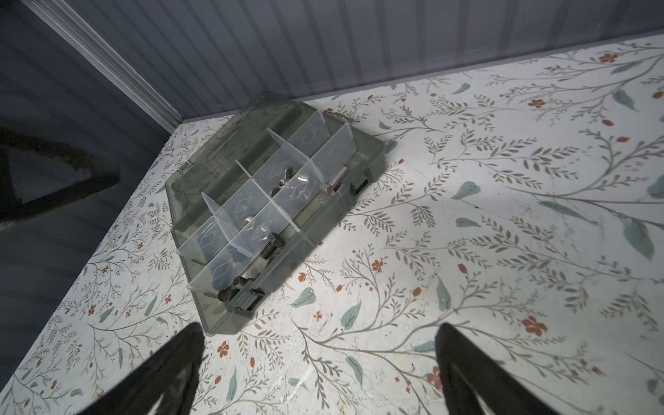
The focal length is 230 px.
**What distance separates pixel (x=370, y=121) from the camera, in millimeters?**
387

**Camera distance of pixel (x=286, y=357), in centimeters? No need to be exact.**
26

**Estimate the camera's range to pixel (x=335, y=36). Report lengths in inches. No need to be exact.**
16

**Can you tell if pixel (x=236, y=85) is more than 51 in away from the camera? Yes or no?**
no

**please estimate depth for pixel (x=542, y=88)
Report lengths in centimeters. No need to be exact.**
30

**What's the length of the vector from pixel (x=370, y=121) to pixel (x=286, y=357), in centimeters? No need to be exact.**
34

